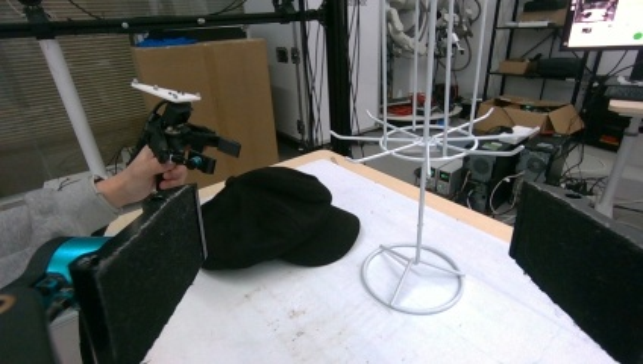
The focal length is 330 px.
the cap near (276, 217) distance to camera: 0.47 m
range to the spot at (81, 143): 2.18 m
depth reading for the spot at (294, 125): 2.75 m
the spot at (486, 93) observed depth: 3.62 m
the spot at (580, 311) camera depth: 0.07 m
the spot at (405, 49) depth (from camera): 3.35 m
estimated depth of the spot at (498, 269): 0.46 m
